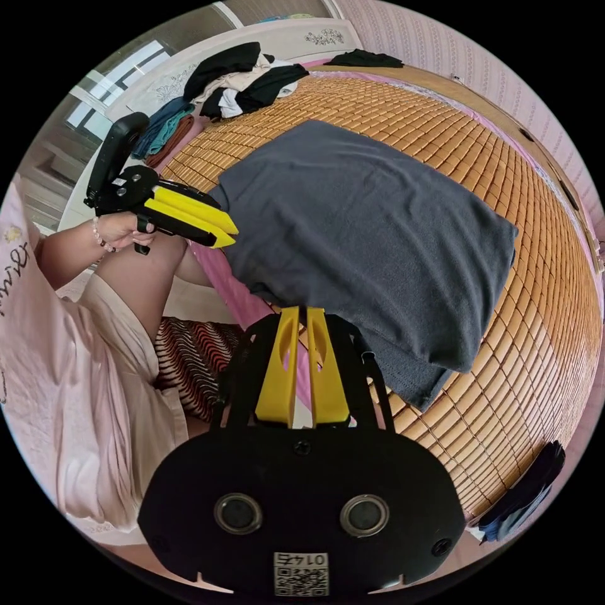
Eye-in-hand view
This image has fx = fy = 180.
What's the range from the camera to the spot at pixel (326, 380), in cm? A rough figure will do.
About 7 cm.
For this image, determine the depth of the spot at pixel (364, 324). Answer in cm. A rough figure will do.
About 17 cm.
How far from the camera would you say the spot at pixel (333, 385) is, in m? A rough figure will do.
About 0.07 m.
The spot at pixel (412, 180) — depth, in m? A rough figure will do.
About 0.18 m.
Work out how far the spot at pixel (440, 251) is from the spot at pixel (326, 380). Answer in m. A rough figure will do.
About 0.19 m.
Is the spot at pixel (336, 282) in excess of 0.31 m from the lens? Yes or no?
No.
